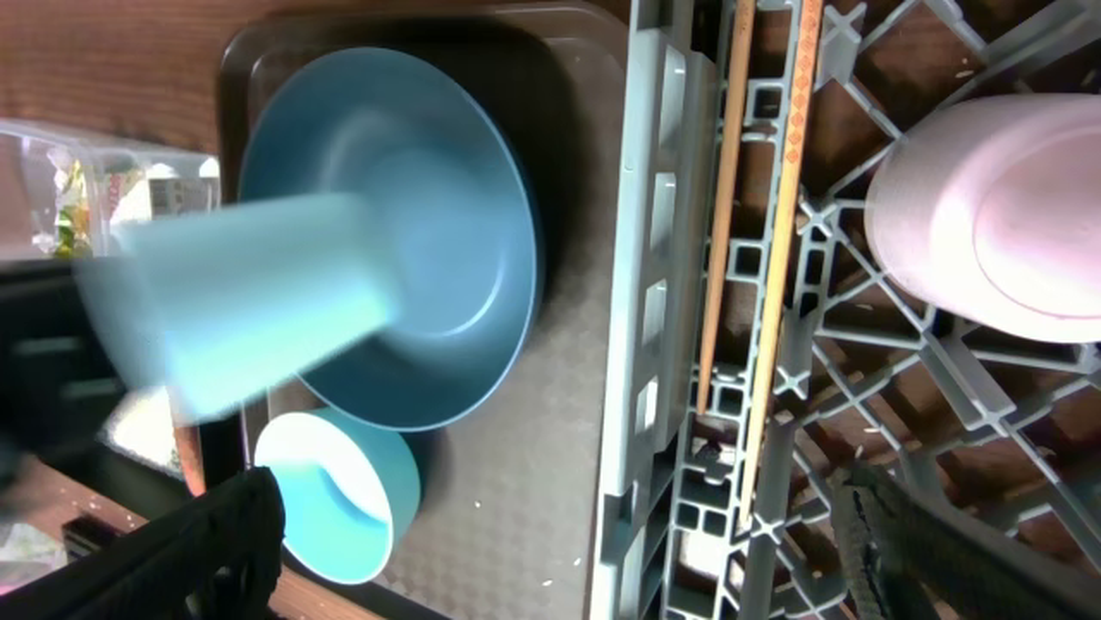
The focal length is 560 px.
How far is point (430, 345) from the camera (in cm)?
35.0
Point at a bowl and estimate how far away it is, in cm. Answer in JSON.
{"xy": [341, 484], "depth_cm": 41.8}
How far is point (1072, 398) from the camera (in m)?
0.221
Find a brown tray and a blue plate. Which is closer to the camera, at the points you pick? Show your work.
Brown tray: pixel (491, 560), depth ~ 37.2 cm
Blue plate: pixel (372, 130), depth ~ 32.6 cm
Compare the depths: 32.6 < 37.2
Closer to the camera: blue plate
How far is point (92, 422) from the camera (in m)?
0.213
